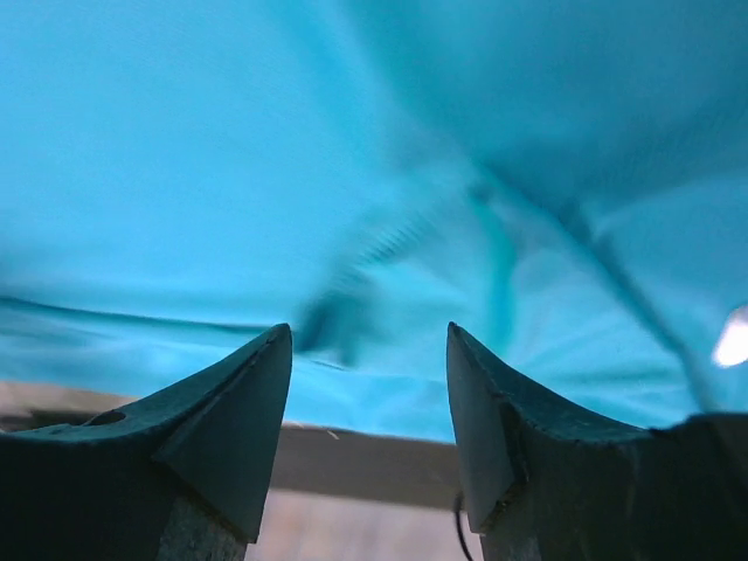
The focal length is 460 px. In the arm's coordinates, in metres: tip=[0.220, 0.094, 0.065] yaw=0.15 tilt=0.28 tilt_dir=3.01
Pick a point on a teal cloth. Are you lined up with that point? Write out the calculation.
Teal cloth: at (367, 174)
Spot straight below the gripper: (409, 223)
Error right in the picture ≈ -0.017 m
Error up in the picture ≈ 0.020 m
Picture right, in the arm's axes = (cos(yaw), sin(yaw)) = (cos(0.15), sin(0.15)) = (0.989, 0.149)
Picture up, in the arm's axes = (-sin(yaw), cos(yaw)) = (-0.149, 0.989)
Move = error right × picture right + error up × picture up = -0.017 × (0.989, 0.149) + 0.020 × (-0.149, 0.989) = (-0.020, 0.017) m
Target = tip + move = (0.220, 0.094) + (-0.020, 0.017) = (0.200, 0.111) m
Distance to move = √((-0.020)² + 0.017²) = 0.026 m
Lined up (within 0.02 m)? 0.026 ≥ 0.02, so no
